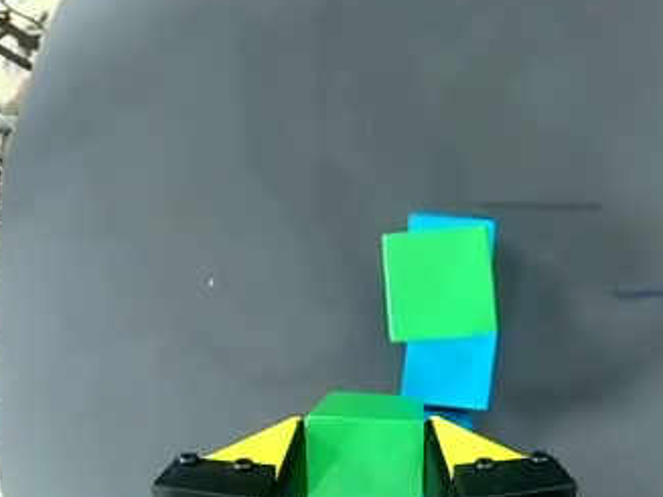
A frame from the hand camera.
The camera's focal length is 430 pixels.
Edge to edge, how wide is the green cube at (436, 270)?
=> 1.1 inches
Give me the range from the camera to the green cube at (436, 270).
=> 4.5 inches
